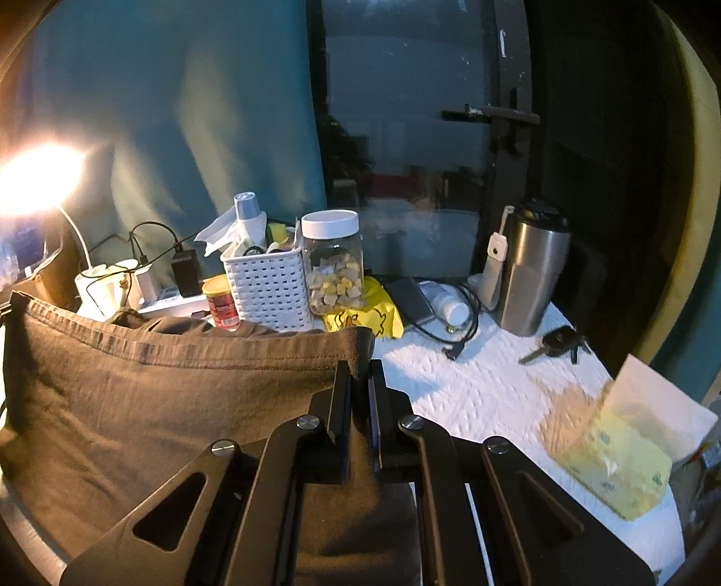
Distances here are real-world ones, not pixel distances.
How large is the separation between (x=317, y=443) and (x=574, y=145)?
0.495m

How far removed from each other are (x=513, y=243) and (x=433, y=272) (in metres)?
0.233

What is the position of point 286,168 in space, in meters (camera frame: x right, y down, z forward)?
(-0.086, -0.151, 0.304)

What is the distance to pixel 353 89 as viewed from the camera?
33.8 centimetres

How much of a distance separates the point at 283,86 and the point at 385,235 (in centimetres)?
31.4

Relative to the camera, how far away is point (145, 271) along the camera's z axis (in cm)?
35.1

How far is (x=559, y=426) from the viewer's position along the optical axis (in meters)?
0.199

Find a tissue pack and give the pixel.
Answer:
[618,460]

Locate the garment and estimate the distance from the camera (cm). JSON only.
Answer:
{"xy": [180, 326], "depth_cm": 30.2}

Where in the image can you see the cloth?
[158, 392]

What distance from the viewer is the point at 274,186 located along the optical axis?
0.321 meters

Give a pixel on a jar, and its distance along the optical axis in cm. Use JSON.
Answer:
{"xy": [334, 266], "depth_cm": 30.7}

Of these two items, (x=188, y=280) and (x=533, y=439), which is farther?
(x=188, y=280)

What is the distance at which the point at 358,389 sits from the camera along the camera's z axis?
0.355ft

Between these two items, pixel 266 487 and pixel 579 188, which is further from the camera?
pixel 579 188

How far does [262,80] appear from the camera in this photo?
0.225 m

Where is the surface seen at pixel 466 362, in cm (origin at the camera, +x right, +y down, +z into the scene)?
(12.2, 7.6, 29.3)

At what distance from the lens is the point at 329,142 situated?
38.8cm

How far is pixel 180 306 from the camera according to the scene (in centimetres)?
37.5

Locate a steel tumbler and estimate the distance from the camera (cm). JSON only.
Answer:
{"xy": [532, 280], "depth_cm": 28.2}

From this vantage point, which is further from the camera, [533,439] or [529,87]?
[529,87]

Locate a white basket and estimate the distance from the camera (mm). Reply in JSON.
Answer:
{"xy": [266, 289], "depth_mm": 315}

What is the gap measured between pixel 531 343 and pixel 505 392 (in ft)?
0.324
